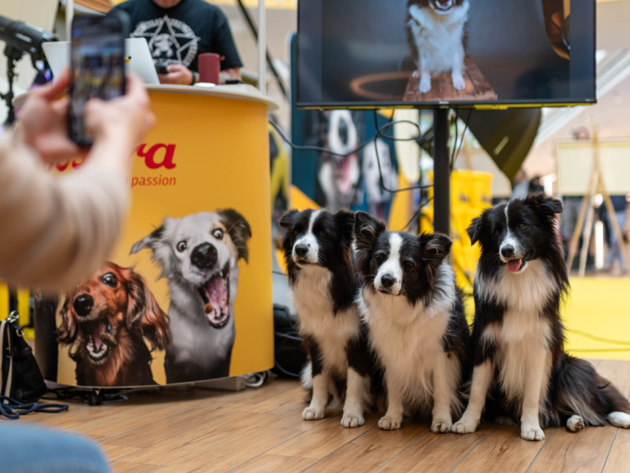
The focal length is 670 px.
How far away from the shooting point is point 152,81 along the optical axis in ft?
9.20

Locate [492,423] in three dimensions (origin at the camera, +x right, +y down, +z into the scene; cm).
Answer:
(69, 72, 262)

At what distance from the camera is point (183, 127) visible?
2.85 m

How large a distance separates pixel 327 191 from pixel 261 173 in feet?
10.3

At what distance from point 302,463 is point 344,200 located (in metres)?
4.49

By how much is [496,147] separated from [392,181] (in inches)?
113

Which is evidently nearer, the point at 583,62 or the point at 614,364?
the point at 583,62

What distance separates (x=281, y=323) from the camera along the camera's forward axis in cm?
347

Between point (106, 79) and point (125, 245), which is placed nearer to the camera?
point (106, 79)

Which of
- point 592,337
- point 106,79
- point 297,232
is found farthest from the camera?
point 592,337

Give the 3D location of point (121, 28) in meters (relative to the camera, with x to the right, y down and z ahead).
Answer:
(-0.22, -0.23, 0.76)

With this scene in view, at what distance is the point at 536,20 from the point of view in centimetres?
299

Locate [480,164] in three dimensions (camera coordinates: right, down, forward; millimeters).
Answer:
(3429, -1481, 13870)

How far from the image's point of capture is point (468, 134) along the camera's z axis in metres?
9.38

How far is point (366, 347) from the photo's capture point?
2.68 metres

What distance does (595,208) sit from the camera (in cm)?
1055

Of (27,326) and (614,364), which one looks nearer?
(614,364)

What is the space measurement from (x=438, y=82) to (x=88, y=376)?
2.00 metres

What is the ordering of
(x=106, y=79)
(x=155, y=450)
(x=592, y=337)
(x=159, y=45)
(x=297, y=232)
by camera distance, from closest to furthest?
(x=106, y=79)
(x=155, y=450)
(x=297, y=232)
(x=159, y=45)
(x=592, y=337)

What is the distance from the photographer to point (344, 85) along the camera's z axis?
10.2 feet

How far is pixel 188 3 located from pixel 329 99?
3.10 ft

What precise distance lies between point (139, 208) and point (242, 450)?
1114 millimetres

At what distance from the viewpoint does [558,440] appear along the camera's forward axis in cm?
234
